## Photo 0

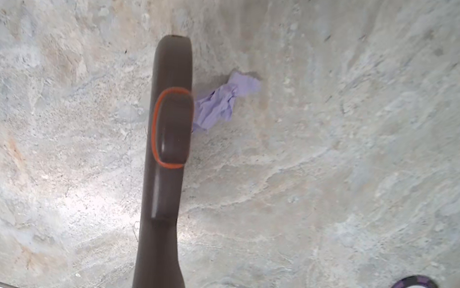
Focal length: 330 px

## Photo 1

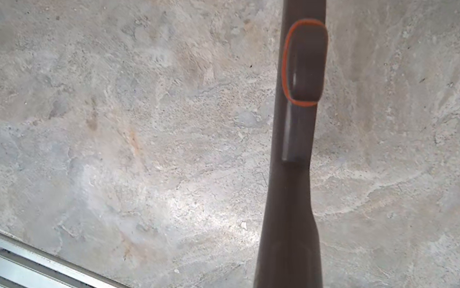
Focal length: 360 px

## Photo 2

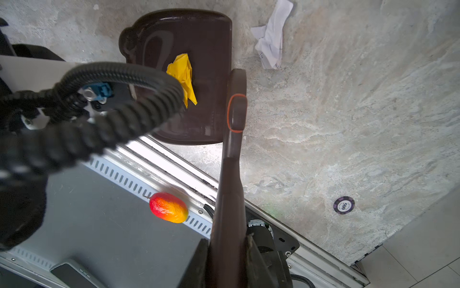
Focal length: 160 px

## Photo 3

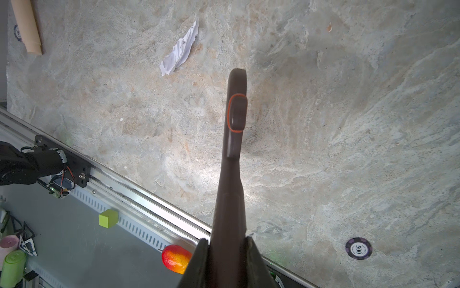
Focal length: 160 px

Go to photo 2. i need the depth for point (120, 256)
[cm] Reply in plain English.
Measured from the camera, point (120, 256) is 42.0 cm away.
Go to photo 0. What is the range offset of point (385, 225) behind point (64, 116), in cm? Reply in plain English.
Point (385, 225) is more remote from the camera than point (64, 116) by 4.1 cm.
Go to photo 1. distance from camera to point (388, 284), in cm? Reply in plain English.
Along the camera's viewing axis, point (388, 284) is 31.8 cm out.
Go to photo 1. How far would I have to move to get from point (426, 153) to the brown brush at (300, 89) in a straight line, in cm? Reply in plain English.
The distance from point (426, 153) to the brown brush at (300, 89) is 22.6 cm.
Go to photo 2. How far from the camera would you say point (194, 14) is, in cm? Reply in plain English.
From the lens, point (194, 14) is about 20.7 cm away.
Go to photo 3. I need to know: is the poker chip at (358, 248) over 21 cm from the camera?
yes
